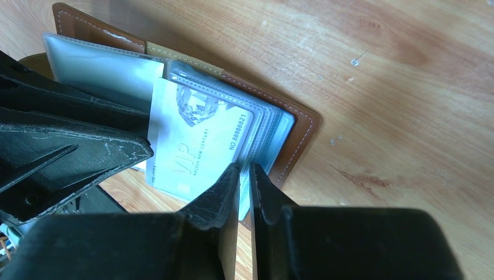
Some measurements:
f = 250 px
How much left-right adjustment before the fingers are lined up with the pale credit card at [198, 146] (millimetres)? Left by 20 mm
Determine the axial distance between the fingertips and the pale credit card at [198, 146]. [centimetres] About 0.6 cm
